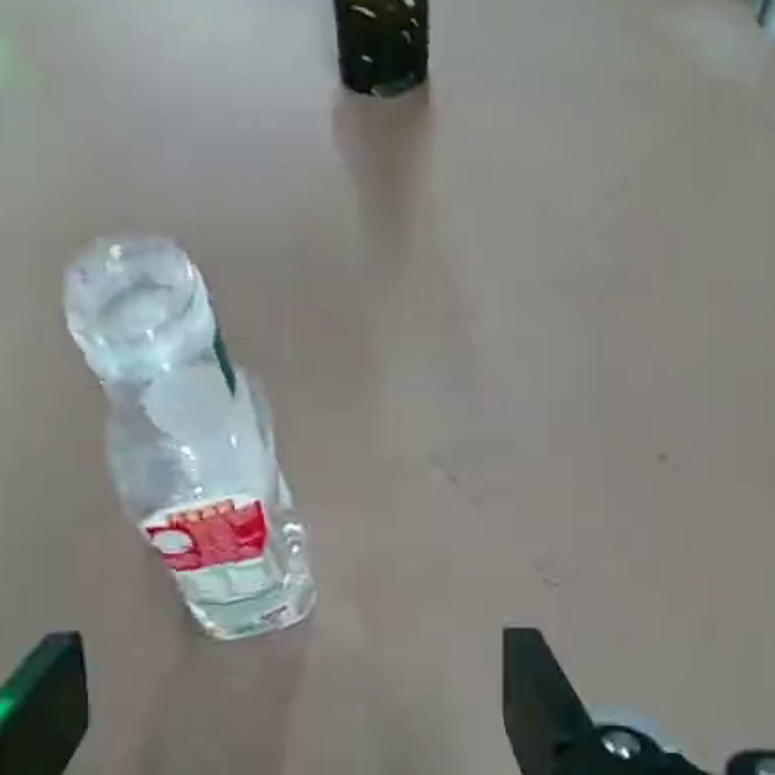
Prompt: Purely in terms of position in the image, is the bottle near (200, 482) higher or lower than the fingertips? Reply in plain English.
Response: The bottle near (200, 482) is higher in the image.

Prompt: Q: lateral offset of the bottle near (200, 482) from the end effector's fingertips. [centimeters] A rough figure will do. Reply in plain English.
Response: With respect to the gripper tips, the lateral displacement of the bottle near (200, 482) is 4 cm left.

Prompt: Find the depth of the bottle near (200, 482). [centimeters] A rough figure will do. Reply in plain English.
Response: The camera is separated from the bottle near (200, 482) by 24 cm.

